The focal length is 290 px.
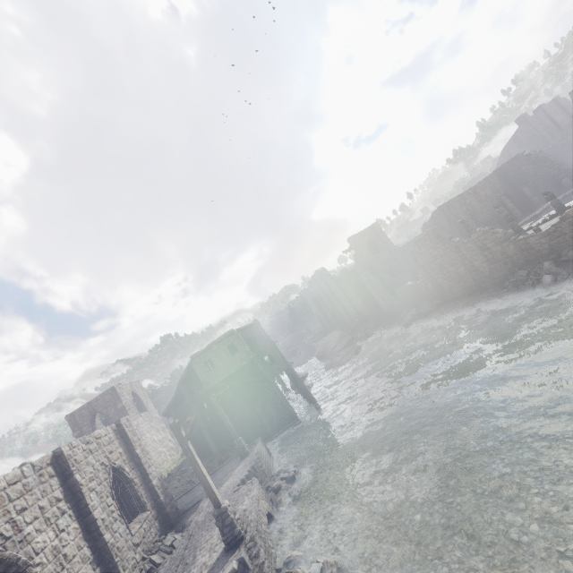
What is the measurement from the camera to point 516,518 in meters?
7.43

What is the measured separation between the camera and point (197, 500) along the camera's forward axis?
17.4 m

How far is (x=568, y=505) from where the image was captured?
23.1 ft

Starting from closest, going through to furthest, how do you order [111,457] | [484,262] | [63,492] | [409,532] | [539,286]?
[409,532] < [63,492] < [111,457] < [539,286] < [484,262]

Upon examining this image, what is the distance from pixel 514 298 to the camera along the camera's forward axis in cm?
2047

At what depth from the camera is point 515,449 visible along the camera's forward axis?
952 centimetres

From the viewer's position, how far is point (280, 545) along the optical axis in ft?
37.8

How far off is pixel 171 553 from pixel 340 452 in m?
9.36

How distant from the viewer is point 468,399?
13.9m

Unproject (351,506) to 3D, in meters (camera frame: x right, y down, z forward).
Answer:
(2.61, 8.84, 11.52)

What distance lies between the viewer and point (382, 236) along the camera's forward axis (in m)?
48.8

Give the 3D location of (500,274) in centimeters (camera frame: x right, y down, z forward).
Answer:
(1755, -99, 2355)

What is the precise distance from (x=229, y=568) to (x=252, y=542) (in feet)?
3.36

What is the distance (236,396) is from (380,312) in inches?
1085

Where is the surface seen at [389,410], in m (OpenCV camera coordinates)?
(6.45, 7.74, 17.88)

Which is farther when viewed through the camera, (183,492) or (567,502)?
(183,492)

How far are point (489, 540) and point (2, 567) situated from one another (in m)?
13.9

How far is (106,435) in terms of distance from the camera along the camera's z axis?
621 inches

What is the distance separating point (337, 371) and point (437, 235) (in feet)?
67.1

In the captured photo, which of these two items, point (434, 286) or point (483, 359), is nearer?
point (483, 359)

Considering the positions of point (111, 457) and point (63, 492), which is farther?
point (111, 457)

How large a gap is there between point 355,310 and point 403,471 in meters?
39.5

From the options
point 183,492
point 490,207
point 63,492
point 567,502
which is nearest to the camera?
point 567,502
